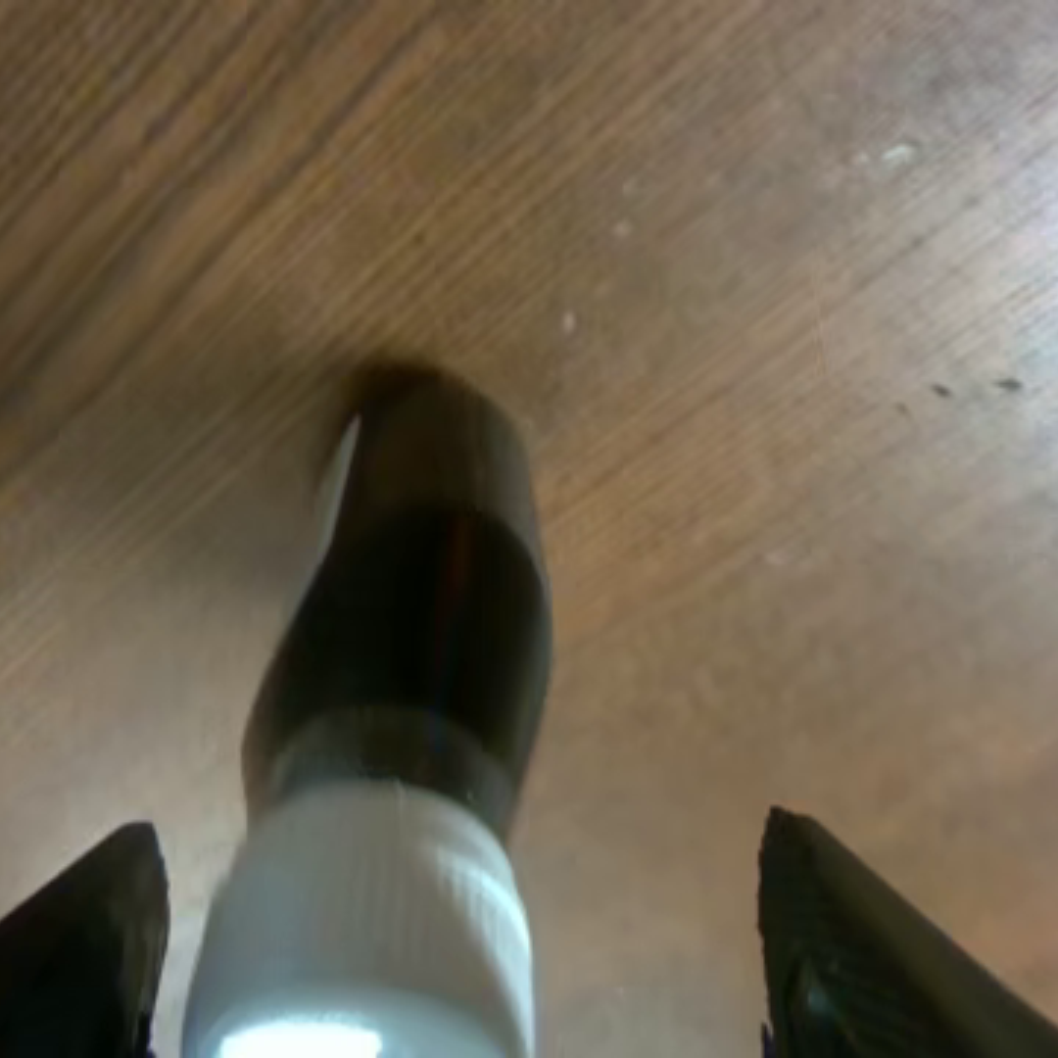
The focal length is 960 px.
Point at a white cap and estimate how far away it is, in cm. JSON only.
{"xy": [365, 950], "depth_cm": 7.4}
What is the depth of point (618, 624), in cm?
18.7
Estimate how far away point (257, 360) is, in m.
0.164
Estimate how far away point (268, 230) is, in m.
0.153
